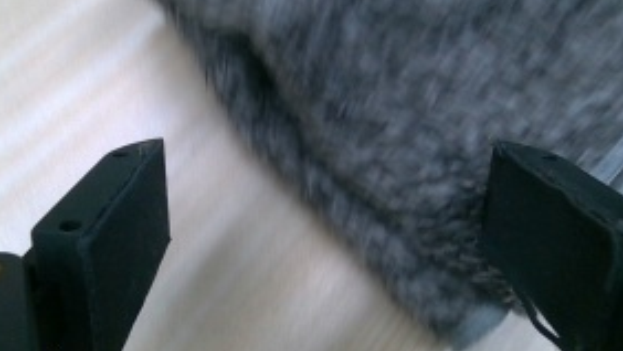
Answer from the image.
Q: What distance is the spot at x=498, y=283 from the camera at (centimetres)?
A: 10
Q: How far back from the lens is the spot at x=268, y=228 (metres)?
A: 0.12
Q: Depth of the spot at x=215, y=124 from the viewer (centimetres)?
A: 13
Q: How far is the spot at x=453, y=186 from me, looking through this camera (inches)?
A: 4
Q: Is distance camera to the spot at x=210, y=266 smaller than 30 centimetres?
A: yes
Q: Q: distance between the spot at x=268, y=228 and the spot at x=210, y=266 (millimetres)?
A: 17
